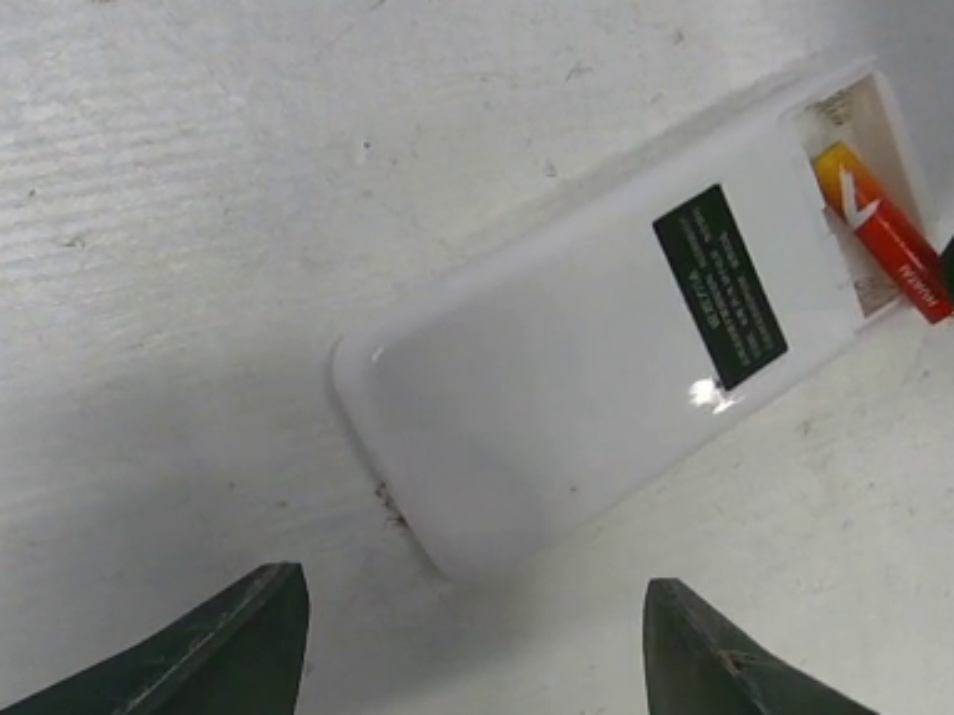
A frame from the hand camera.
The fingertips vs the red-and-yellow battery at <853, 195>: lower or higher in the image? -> Lower.
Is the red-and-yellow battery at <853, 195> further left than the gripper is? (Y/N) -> N.
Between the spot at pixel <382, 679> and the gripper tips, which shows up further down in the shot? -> The spot at pixel <382, 679>.
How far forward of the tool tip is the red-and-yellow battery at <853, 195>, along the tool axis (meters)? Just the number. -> 0.09
